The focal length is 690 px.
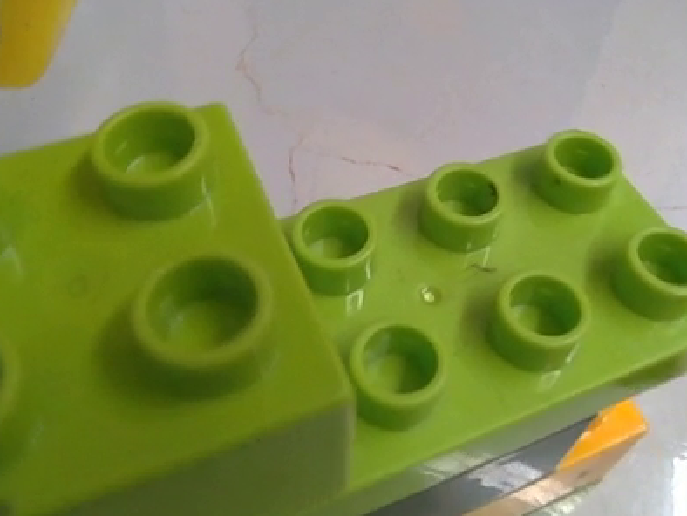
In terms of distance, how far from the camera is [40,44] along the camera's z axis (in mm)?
91

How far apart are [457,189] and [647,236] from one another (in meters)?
0.02

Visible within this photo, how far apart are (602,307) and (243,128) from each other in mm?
183

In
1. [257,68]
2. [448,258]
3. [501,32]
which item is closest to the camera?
[448,258]

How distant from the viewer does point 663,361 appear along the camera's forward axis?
7.2cm

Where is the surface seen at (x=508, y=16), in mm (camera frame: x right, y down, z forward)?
(71, -104, 288)

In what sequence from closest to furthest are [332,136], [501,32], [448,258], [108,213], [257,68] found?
1. [108,213]
2. [448,258]
3. [332,136]
4. [257,68]
5. [501,32]

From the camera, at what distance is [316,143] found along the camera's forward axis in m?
0.23

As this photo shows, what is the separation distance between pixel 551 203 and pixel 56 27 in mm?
69

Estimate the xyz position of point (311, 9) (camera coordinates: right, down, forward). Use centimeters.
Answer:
(-1.4, -10.6, 28.4)

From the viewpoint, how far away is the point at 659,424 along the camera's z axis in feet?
0.59

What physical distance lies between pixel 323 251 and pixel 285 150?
0.533 ft

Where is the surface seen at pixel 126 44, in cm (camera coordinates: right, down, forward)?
(-8.5, -8.4, 26.3)

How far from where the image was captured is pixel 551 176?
0.261 feet

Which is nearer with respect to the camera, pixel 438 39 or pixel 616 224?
pixel 616 224

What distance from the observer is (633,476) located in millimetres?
172

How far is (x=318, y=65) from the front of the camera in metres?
0.26

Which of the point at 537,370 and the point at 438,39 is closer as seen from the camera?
the point at 537,370

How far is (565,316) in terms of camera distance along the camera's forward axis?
0.07 meters

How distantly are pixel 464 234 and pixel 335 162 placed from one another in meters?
0.16

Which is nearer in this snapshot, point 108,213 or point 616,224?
point 108,213

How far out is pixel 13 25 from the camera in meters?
0.09
